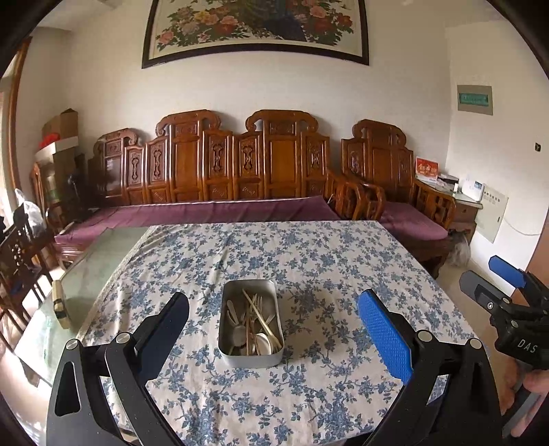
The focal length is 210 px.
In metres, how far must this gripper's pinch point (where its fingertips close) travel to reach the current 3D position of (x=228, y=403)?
0.311

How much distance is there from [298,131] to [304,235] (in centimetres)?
93.5

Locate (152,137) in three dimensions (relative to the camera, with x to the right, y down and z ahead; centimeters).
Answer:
(-96.1, -76.0, 133.5)

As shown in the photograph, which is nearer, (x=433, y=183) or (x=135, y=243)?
(x=135, y=243)

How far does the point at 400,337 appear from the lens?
2.72 inches

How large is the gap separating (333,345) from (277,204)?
41.85 inches

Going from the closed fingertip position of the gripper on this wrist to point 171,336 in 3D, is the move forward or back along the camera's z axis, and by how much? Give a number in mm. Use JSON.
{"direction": "back", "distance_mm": 45}

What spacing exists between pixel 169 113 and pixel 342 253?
5.039ft

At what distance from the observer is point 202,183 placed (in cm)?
143.3

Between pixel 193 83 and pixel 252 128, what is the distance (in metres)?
0.608

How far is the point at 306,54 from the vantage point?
113.8 centimetres

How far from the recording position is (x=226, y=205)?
136.5cm

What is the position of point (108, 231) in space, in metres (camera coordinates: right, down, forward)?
(-0.810, -0.011, 0.803)

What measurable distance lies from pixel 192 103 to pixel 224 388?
1.661m

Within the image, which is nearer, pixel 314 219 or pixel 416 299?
pixel 416 299

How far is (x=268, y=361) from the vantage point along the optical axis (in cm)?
33.6

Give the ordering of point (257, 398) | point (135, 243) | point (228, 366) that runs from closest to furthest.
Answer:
point (257, 398)
point (228, 366)
point (135, 243)

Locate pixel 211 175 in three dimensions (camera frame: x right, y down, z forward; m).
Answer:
(-0.449, -0.416, 1.427)

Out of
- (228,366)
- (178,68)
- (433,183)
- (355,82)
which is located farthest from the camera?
(433,183)

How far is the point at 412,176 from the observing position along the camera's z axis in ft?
4.919

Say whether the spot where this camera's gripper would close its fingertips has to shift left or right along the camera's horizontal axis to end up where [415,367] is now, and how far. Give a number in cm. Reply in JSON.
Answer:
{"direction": "right", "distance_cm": 5.1}

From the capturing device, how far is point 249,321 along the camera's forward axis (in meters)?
0.440

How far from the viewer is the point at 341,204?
3.987 feet

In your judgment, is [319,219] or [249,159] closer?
[319,219]

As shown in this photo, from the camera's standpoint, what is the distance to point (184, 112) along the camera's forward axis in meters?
1.269

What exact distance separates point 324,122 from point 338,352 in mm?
1513

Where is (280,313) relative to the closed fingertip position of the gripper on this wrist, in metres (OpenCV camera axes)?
(0.015, 0.154, 0.345)
